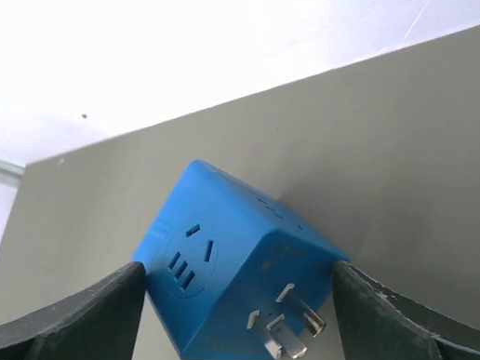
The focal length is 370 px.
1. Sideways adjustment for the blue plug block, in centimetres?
right: 0.1 centimetres
